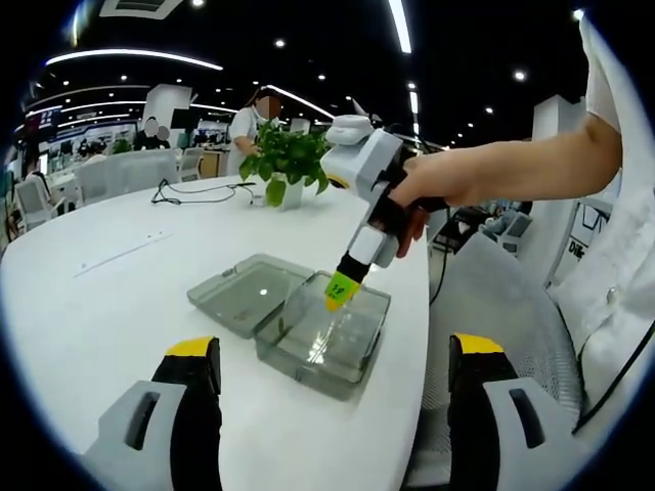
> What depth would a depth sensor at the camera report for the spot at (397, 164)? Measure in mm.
187
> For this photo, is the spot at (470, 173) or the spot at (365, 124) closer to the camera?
spot at (470, 173)
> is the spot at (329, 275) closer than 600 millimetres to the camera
Yes
